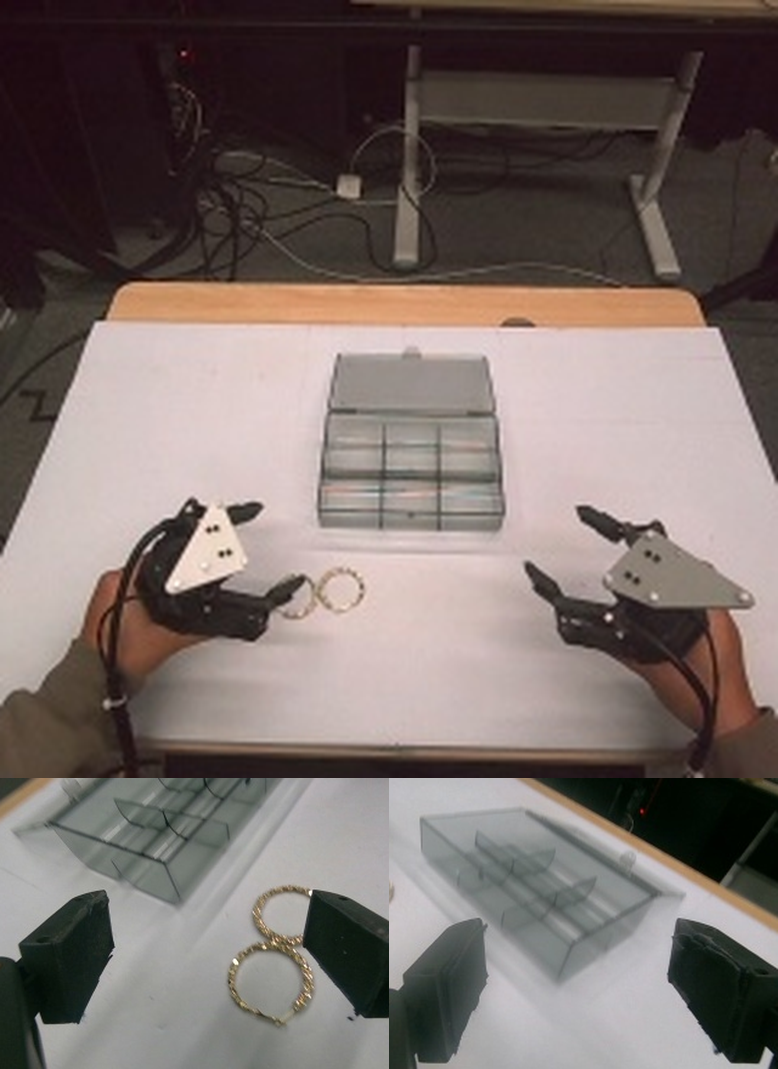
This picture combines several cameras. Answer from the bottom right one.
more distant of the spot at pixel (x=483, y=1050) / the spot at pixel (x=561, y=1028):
the spot at pixel (x=561, y=1028)
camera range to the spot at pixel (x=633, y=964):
10.3 inches
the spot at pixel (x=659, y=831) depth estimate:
74.6 inches
